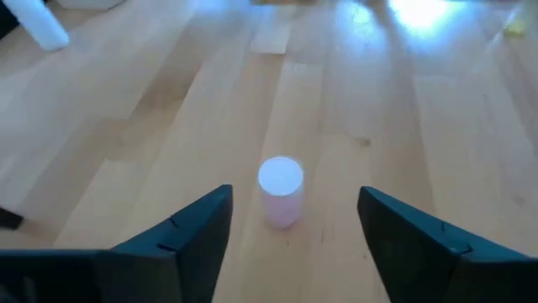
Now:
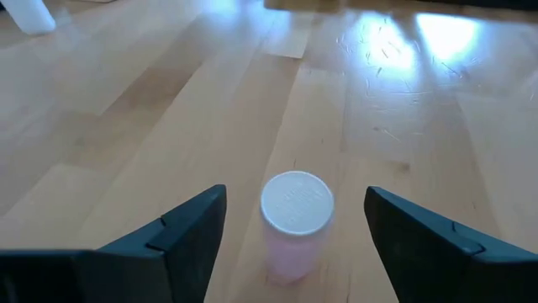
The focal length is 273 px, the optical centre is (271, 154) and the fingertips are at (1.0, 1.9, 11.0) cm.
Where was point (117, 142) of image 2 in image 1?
[146, 139]
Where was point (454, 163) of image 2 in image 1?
[404, 136]
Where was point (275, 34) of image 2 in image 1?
[261, 31]
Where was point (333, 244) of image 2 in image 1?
[312, 203]
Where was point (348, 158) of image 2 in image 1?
[323, 137]
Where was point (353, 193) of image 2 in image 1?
[326, 165]
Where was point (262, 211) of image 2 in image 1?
[260, 186]
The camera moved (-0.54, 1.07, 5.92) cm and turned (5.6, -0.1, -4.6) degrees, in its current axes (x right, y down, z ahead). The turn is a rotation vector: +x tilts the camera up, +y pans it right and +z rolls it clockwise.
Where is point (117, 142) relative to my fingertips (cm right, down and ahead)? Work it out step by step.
Same point in image 1: (146, 139)
Lens distortion: small
Without the rotation = (146, 139) rotated by (-5.6, 0.1, 4.6) degrees = (147, 156)
Parallax in x = 147 - 117 = 30 px
Pixels from centre = 147 - 271 = -124 px
Depth = (focal length · move right - pixels from centre · move ahead) / parallax = (273 · (-0.54) - (-124) · 5.92) / 30 = (-147.42 - (-734.08)) / 30 = 586.66 / 30 = 19.6 cm
Right of the camera ≈ -11.2 cm
Down from the camera ≈ -0.8 cm
Offset = (right, down, depth) - fingertips = (-11.2, -0.8, 19.6) - (1.0, 1.9, 11.0) = (-12.2, -2.7, 8.6) cm
If I closed now, would that point be between the fingertips? no
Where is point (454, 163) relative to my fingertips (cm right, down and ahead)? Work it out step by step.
Same point in image 1: (404, 136)
Lens distortion: small
Without the rotation = (404, 136) rotated by (-5.6, 0.1, 4.6) degrees = (405, 173)
Parallax in x = 405 - 454 = -49 px
Pixels from centre = 405 - 271 = 134 px
Depth = (focal length · move right - pixels from centre · move ahead) / parallax = (273 · (-0.54) - 134 · 5.92) / (-49) = (-147.42 - 793.28) / (-49) = -940.7 / (-49) = 19.2 cm
Right of the camera = (x - centre x) · depth / focal length = (454 - 271) · 19.2 / 273 = 12.9 cm
Down from the camera = (y - centre y) · depth / focal length = (163 - 154) · 19.2 / 273 = 0.6 cm
Offset = (right, down, depth) - fingertips = (12.9, 0.6, 19.2) - (1.0, 1.9, 11.0) = (11.9, -1.3, 8.2) cm
If I closed now, would that point be between the fingertips? no
